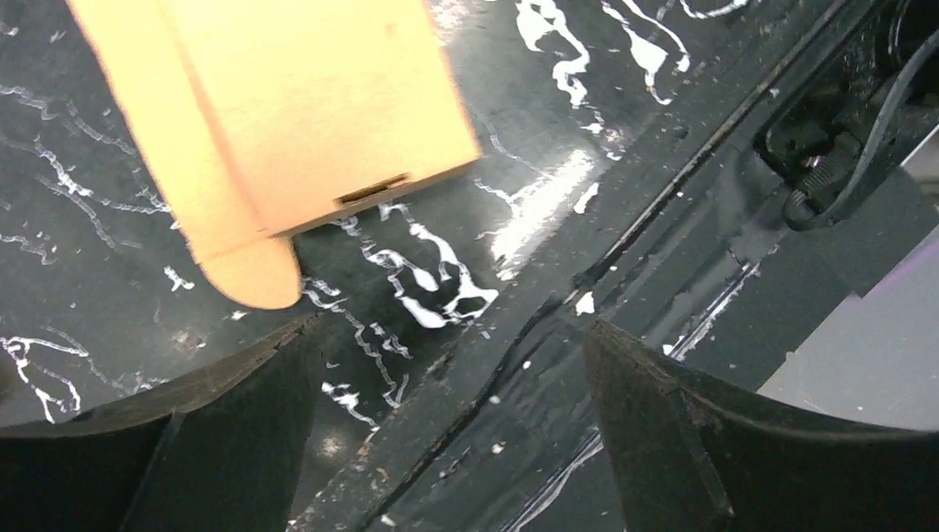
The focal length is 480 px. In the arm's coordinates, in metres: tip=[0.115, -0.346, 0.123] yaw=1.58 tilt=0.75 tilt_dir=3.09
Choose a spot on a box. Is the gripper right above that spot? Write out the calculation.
Box: pixel (288, 99)
Where the gripper would land: (442, 278)
Offset right in the picture ≈ -0.060 m
Offset up in the picture ≈ 0.078 m
Picture right, in the arm's axes = (cos(yaw), sin(yaw)) = (cos(1.58), sin(1.58)) = (-0.009, 1.000)
Picture up, in the arm's axes = (-sin(yaw), cos(yaw)) = (-1.000, -0.009)
Move = offset right × picture right + offset up × picture up = -0.060 × (-0.009, 1.000) + 0.078 × (-1.000, -0.009) = (-0.077, -0.061) m
Target = tip + move = (0.115, -0.346) + (-0.077, -0.061) = (0.038, -0.407) m
Distance to move = √((-0.077)² + (-0.061)²) = 0.098 m
Lined up (within 0.02 m)? 0.098 ≥ 0.02, so no
